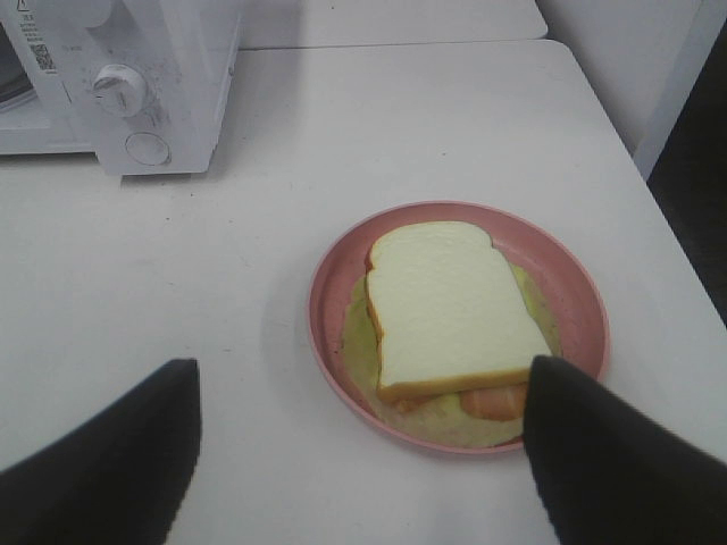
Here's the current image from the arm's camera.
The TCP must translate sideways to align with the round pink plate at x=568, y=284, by 161 mm right.
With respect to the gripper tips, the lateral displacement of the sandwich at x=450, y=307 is 63 mm right.
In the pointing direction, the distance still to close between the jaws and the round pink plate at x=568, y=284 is 289 mm.
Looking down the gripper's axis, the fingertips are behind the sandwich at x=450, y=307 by 235 mm.
